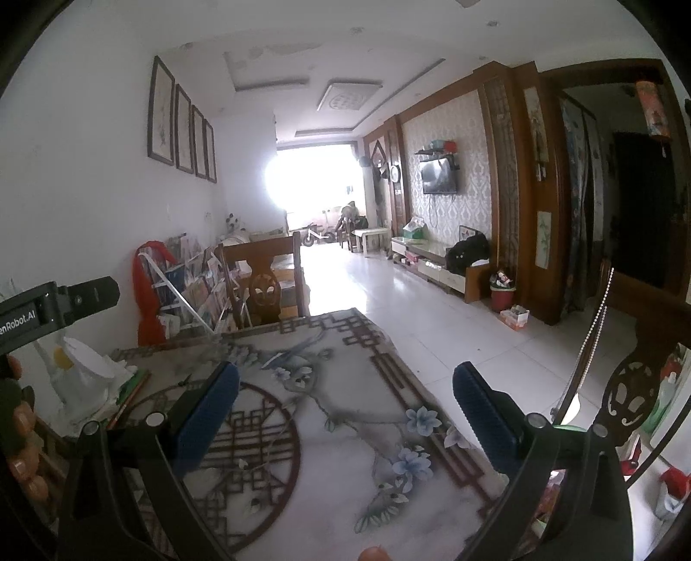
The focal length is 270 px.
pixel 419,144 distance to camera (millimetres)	3321
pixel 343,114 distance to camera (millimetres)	3595
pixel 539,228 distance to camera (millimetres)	1808
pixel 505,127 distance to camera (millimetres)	1766
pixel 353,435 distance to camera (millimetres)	373
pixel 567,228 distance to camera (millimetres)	1603
